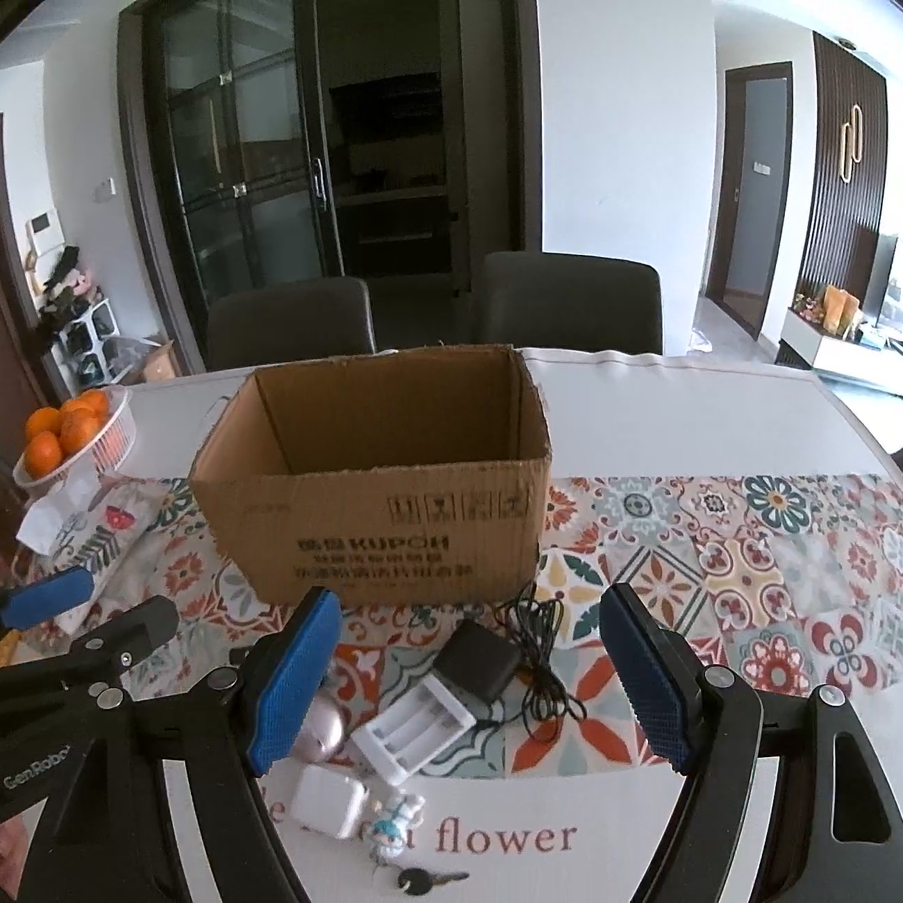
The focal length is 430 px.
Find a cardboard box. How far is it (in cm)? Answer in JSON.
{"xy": [386, 478], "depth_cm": 22.9}
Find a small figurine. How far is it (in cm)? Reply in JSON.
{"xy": [386, 838], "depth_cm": 18.3}
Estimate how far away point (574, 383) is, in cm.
57.8
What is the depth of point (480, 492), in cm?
23.9
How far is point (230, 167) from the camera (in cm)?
110.1
